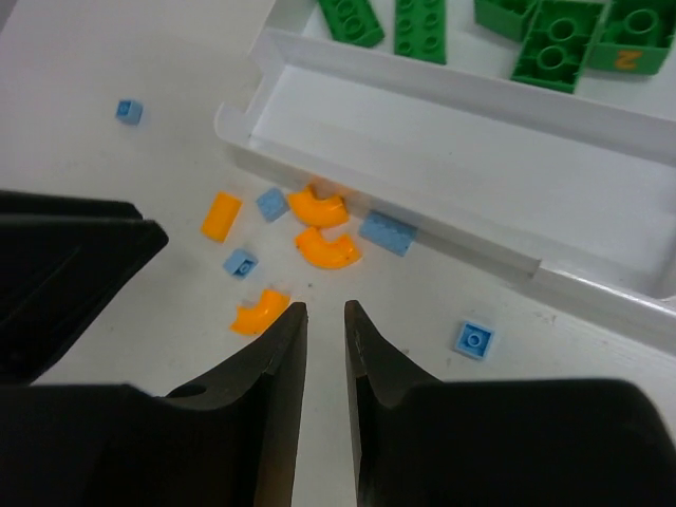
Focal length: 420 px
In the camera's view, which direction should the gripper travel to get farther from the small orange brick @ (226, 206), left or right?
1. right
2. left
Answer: 1
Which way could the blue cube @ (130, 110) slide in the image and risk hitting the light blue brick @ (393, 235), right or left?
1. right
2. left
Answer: 1
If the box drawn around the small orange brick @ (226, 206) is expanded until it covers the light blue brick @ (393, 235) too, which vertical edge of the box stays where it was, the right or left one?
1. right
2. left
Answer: 2
